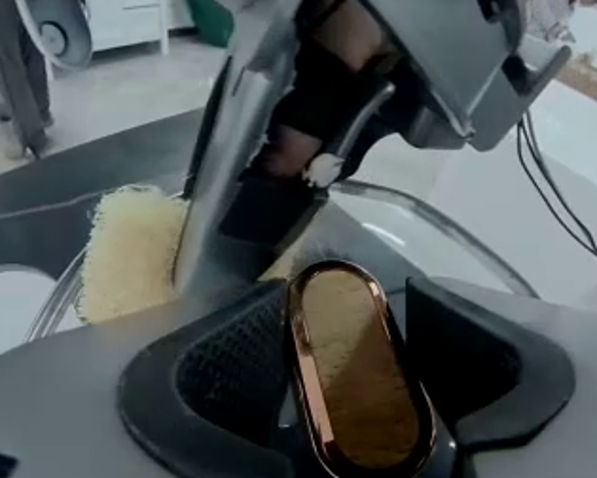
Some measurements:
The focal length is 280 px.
In terms of distance from the camera, does point (184, 6) exceed point (508, 156)?
Yes.

For point (162, 23) and point (476, 156), which is farther from the camera?
point (162, 23)

Point (558, 164) nearer to the lens than point (129, 29)?
Yes.

What's the depth of point (372, 152) in this frame (m)?
1.49

Can you estimate how far point (184, 6) is from point (129, 29) (m)?
0.75

